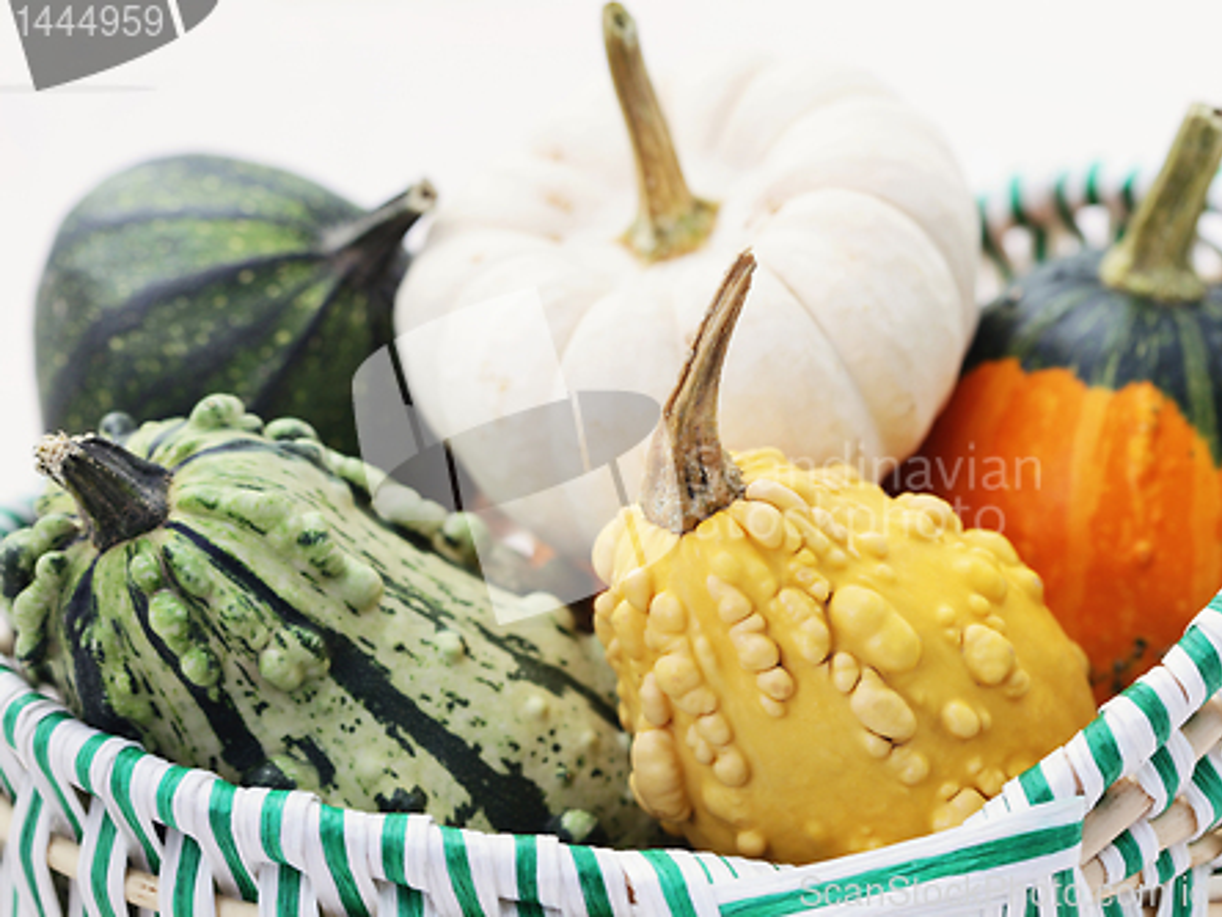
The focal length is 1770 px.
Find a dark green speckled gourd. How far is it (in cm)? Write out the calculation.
Location: (218, 296)
Edge pixels: (34, 323), (405, 265)
Apparent size = √((405 − 34)² + (323 − 265)²) = 376 px
Real size ≈ 7.8 cm
Distance from the camera = focal length × real size ÷ apparent size = 1770 × 7.8 ÷ 376 = 36.7 cm
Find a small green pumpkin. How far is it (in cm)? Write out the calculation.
Location: (1129, 425)
Edge pixels: (1096, 689), (1201, 106)
Apparent size = √((1201 − 1096)² + (689 − 106)²) = 592 px
Real size ≈ 11.7 cm
Distance from the camera = focal length × real size ÷ apparent size = 1770 × 11.7 ÷ 592 = 35.0 cm
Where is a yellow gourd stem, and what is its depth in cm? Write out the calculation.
Location: (692, 422)
Edge pixels: (675, 532), (741, 254)
Apparent size = √((741 − 675)² + (532 − 254)²) = 286 px
Real size ≈ 4.4 cm
Distance from the camera = focal length × real size ÷ apparent size = 1770 × 4.4 ÷ 286 = 27.2 cm
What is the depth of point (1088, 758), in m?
0.252
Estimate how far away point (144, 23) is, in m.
0.349
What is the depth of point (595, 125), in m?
0.378
